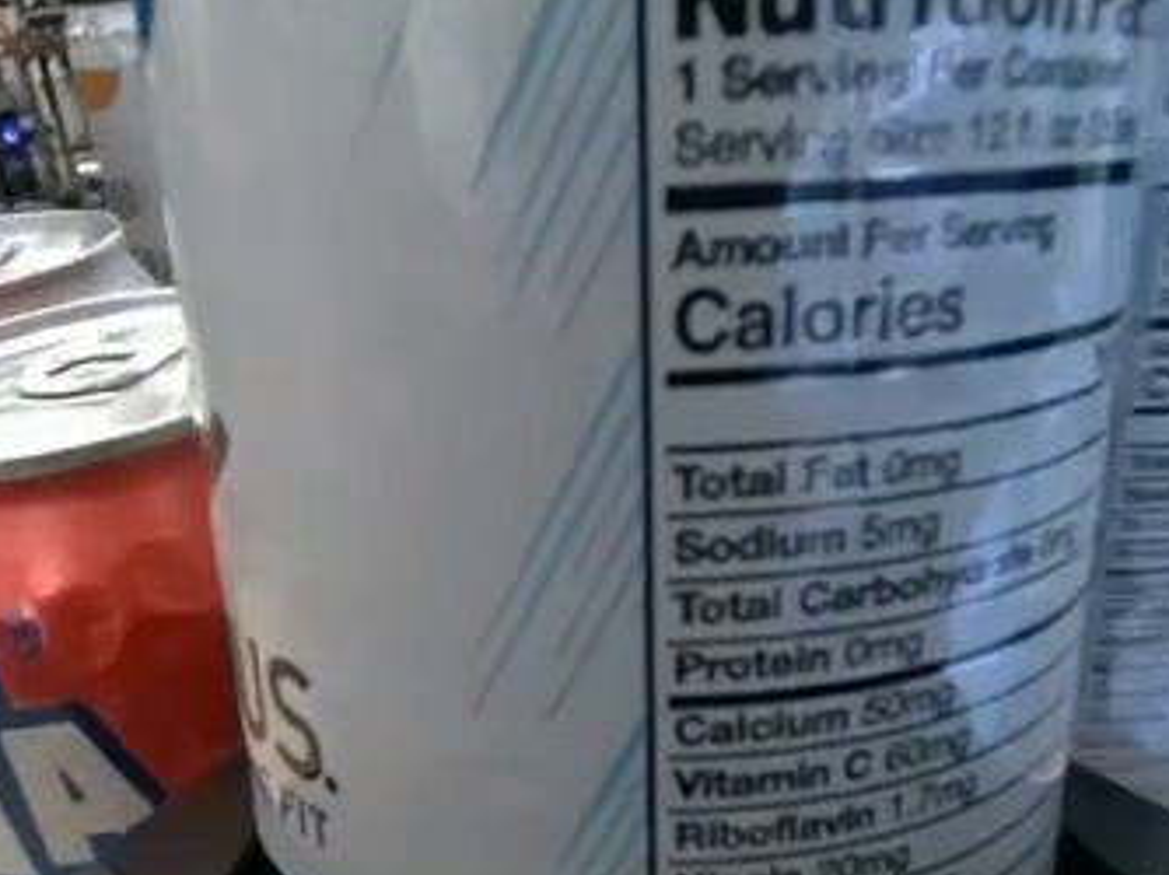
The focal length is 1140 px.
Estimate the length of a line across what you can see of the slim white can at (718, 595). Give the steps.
Actual size ≈ 4.9 cm
Edges: (232, 595), (1083, 595)
Size in the image = 1083 − 232 = 851 px
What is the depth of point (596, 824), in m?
0.06
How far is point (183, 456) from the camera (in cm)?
11.5
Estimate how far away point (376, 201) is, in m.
0.05
